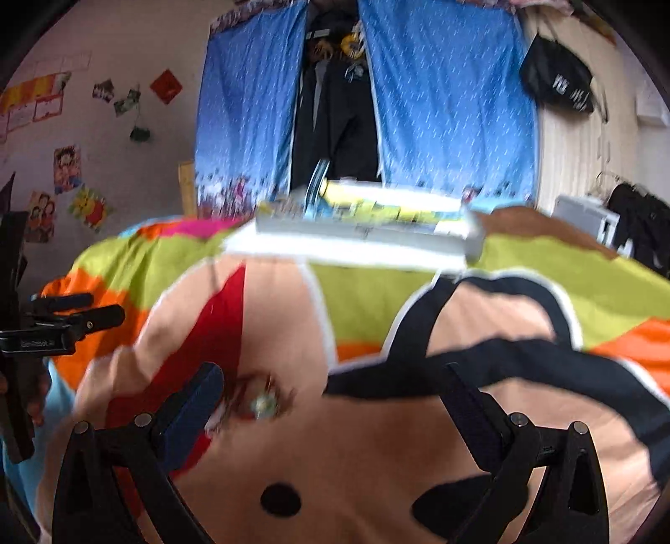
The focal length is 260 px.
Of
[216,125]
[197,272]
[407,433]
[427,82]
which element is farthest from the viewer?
[216,125]

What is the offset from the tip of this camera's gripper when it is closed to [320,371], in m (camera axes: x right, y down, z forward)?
(-0.012, 0.047, 0.132)

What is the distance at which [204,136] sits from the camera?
107.5 cm

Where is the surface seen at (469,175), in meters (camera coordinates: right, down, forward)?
(0.529, -0.444, 0.806)

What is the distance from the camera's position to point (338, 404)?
225mm

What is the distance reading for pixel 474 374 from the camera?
0.685ft

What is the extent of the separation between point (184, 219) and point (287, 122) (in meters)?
0.607

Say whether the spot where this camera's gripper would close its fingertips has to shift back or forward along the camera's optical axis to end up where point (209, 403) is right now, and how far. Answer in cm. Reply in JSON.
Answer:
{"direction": "back", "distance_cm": 4.2}

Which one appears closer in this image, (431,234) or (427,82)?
(431,234)

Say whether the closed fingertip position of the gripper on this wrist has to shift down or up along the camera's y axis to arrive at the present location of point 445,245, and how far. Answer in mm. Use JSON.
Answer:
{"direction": "up", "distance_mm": 97}

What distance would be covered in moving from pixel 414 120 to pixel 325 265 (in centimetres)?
86.2

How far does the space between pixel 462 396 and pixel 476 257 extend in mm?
280

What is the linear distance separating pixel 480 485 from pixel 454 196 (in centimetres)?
98.3

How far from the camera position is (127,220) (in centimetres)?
166.8

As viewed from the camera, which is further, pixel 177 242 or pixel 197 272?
pixel 177 242

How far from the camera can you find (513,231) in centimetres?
36.0

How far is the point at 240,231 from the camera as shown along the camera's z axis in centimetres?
42.6

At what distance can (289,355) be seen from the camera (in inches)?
10.81

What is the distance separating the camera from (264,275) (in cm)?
33.8

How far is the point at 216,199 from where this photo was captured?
4.106ft

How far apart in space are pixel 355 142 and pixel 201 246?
2.722 feet

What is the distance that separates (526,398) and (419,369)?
11.4 centimetres

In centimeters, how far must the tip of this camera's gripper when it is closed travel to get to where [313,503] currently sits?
11.0

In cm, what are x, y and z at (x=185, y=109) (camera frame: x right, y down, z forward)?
(-148.0, -185.5, 181.2)

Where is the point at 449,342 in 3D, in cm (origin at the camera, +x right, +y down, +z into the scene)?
(12.0, 5.1, 23.6)

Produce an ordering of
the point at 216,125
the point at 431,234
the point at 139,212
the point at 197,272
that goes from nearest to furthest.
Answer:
the point at 431,234, the point at 197,272, the point at 216,125, the point at 139,212

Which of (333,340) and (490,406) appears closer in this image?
(490,406)
